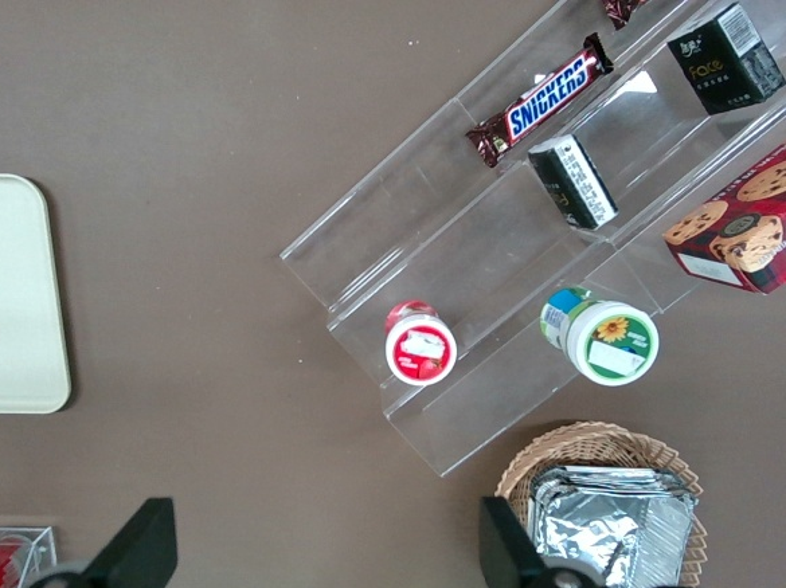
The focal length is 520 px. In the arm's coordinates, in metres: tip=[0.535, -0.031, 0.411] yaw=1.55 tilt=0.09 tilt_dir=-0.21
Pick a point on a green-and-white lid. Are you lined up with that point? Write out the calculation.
Green-and-white lid: pixel (612, 343)
Where the gripper would land: (361, 287)
Offset right in the image ≈ 0.168 m
Offset up in the image ≈ -0.004 m
Image right, in the arm's axes = (cos(yaw), sin(yaw)) = (cos(1.55), sin(1.55)) = (0.021, 1.000)
Image up, in the arm's axes = (-sin(yaw), cos(yaw)) = (-1.000, 0.021)
Move = offset right × image right + offset up × image up = 0.168 × (0.021, 1.000) + (-0.004) × (-1.000, 0.021) = (0.008, 0.168) m
Goal = tip + move = (0.535, -0.031) + (0.008, 0.168) = (0.543, 0.137) m
Length of the move = √(0.008² + 0.168²) = 0.168 m
Lined up (within 0.02 m)? 0.168 ≥ 0.02, so no
